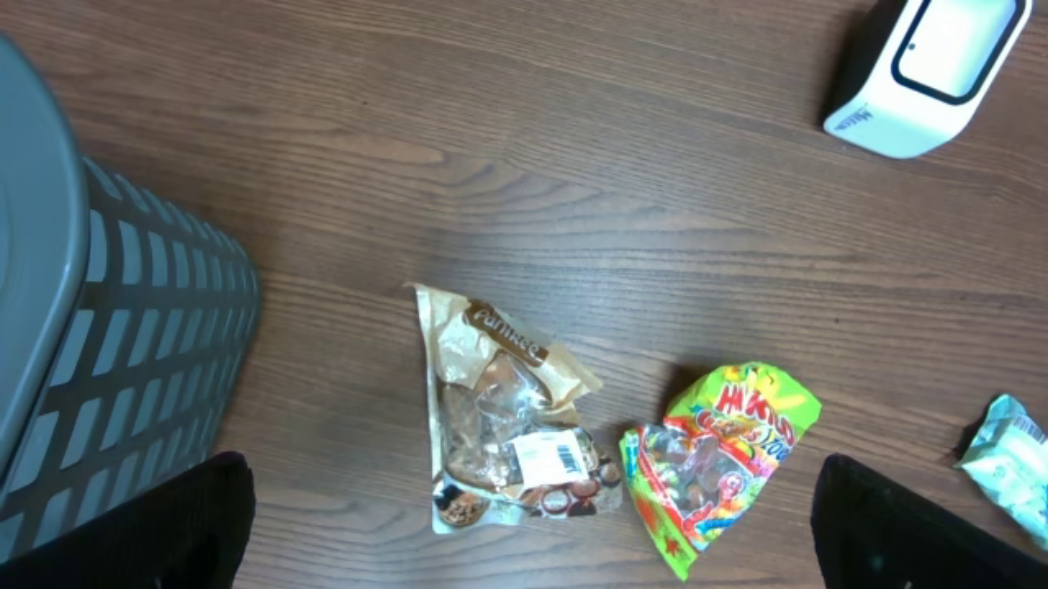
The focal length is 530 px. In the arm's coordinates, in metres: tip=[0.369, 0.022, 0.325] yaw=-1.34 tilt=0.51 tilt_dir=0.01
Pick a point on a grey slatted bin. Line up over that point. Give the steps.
Grey slatted bin: pixel (128, 283)
Where the gripper would land: (475, 356)
Error right in the picture ~ -0.143 m
Error up in the picture ~ 0.042 m
Picture right, in the arm's axes = (cos(yaw), sin(yaw)) = (cos(-1.34), sin(-1.34)) = (0.229, -0.973)
Picture up, in the arm's axes = (-sin(yaw), cos(yaw)) = (0.973, 0.229)
Move = error right * picture right + error up * picture up = -0.143 * (0.229, -0.973) + 0.042 * (0.973, 0.229) = (0.008, 0.149) m
Goal = tip + move = (0.369, 0.022) + (0.008, 0.149) = (0.377, 0.171) m
Distance to move = sqrt(0.008**2 + 0.149**2) = 0.149 m
Already lined up (within 0.02 m)? 0.149 >= 0.02, so no
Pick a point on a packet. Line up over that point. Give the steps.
Packet: pixel (700, 460)
Where the gripper would land: (475, 356)
Error right in the picture ~ 0.169 m
Error up in the picture ~ -0.077 m
Picture right, in the arm's axes = (cos(yaw), sin(yaw)) = (cos(-1.34), sin(-1.34)) = (0.229, -0.973)
Picture up, in the arm's axes = (-sin(yaw), cos(yaw)) = (0.973, 0.229)
Move = error right * picture right + error up * picture up = 0.169 * (0.229, -0.973) + (-0.077) * (0.973, 0.229) = (-0.036, -0.182) m
Goal = tip + move = (0.369, 0.022) + (-0.036, -0.182) = (0.333, -0.160) m
Distance to move = sqrt((-0.036)**2 + (-0.182)**2) = 0.186 m
Already lined up (within 0.02 m)? 0.186 >= 0.02, so no
